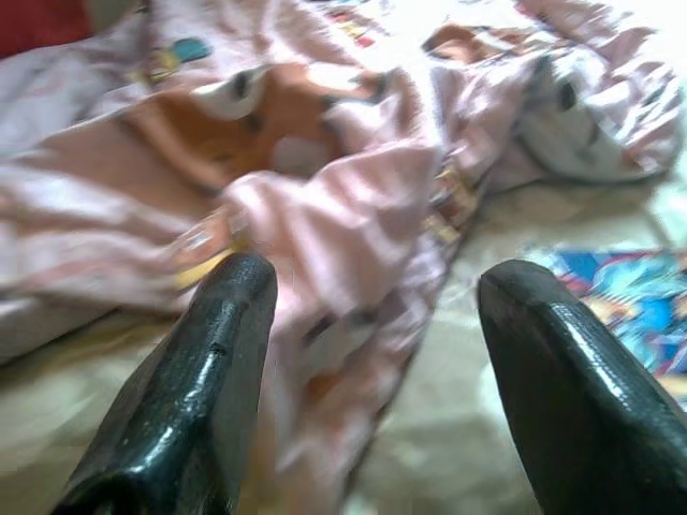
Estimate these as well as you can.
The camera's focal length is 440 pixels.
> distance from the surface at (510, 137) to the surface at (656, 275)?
~16.4 cm
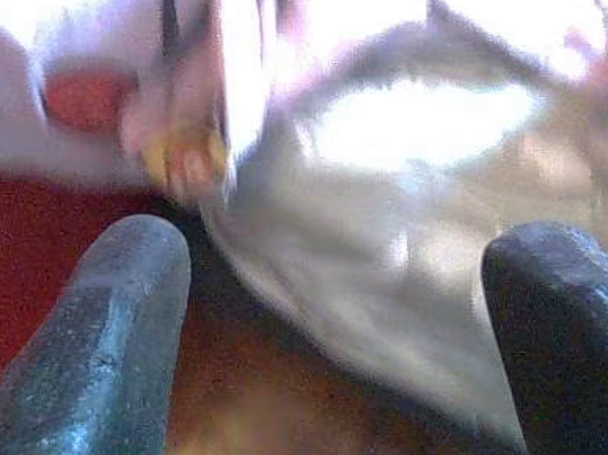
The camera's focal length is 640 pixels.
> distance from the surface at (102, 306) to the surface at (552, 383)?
~5.7 cm
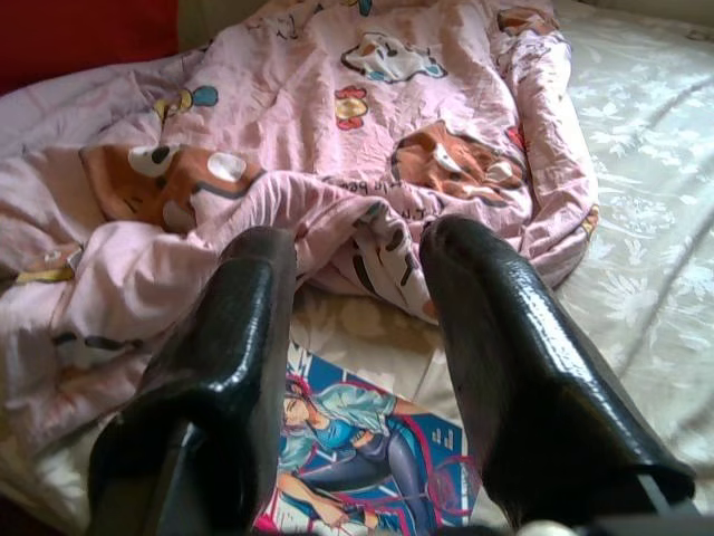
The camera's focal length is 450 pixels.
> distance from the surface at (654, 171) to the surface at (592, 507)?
~81.1 cm
